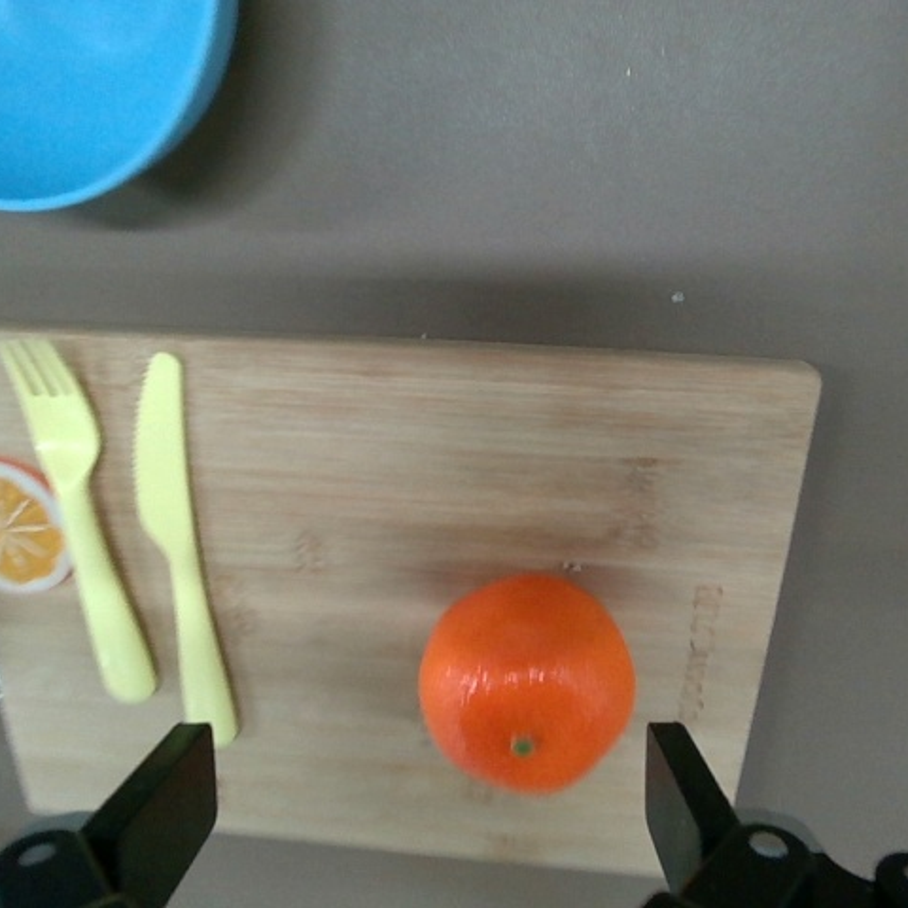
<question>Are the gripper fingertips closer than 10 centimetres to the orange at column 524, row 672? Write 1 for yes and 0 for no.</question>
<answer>1</answer>
